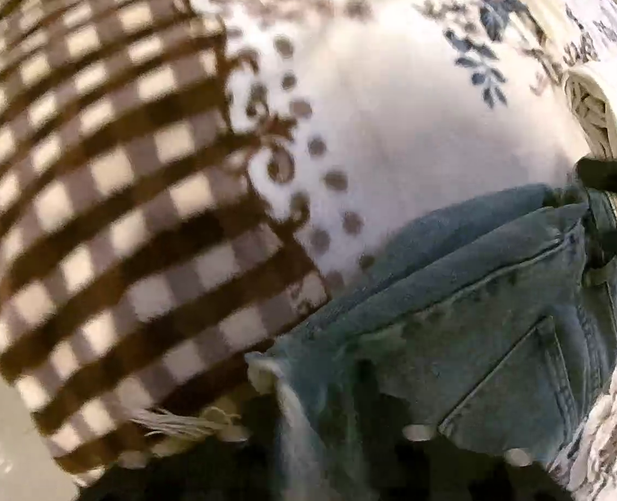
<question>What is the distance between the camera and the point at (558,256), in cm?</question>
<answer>12.9 centimetres</answer>
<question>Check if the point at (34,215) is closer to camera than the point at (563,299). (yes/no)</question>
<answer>Yes</answer>
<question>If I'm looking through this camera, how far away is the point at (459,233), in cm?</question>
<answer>13.3 centimetres</answer>
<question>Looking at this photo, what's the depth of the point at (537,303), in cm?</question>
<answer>13.0 centimetres</answer>
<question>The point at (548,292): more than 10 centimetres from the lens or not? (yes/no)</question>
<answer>Yes</answer>
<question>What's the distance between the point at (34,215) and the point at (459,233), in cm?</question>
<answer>17.9 centimetres</answer>
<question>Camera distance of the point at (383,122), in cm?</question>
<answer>14.1 centimetres</answer>
